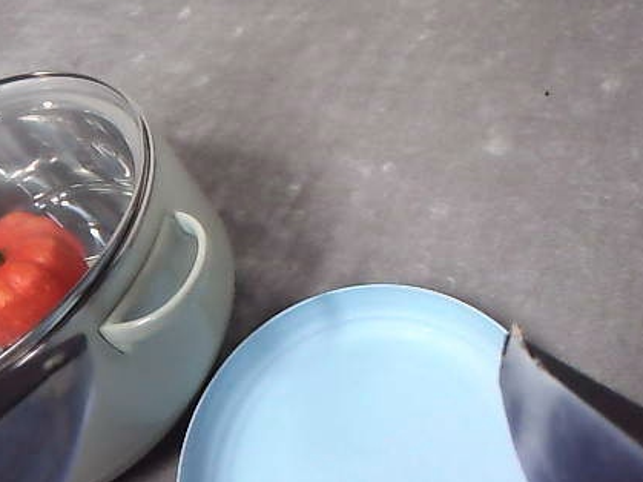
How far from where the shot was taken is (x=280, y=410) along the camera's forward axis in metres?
0.401

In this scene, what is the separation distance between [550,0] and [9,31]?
573 millimetres

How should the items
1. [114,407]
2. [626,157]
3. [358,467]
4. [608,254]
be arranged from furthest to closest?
[626,157]
[608,254]
[358,467]
[114,407]

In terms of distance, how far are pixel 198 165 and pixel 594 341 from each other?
31.7cm

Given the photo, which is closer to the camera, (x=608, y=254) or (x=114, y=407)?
(x=114, y=407)

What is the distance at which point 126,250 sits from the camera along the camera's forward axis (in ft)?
1.073

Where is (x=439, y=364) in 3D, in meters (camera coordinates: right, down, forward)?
(0.066, 0.069, 0.390)

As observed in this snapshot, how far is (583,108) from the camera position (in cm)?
47.1

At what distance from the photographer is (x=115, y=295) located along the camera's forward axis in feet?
1.062

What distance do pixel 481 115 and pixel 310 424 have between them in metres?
0.248

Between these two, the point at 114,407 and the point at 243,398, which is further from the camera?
the point at 243,398

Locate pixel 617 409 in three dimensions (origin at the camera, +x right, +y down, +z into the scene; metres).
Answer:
(0.043, 0.024, 0.102)

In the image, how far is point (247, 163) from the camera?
0.532 meters

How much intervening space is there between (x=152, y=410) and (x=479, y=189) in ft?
0.807

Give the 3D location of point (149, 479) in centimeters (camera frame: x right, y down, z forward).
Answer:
(-10.0, 13.8, 40.3)

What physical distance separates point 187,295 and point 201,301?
51mm

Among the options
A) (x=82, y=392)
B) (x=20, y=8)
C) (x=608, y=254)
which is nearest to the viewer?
(x=82, y=392)

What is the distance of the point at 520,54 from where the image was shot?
0.517 meters

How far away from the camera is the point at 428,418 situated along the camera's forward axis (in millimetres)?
376

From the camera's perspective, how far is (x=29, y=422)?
102 mm

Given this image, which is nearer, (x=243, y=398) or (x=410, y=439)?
(x=410, y=439)

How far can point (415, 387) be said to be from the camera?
0.388 metres

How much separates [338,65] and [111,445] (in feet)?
1.149
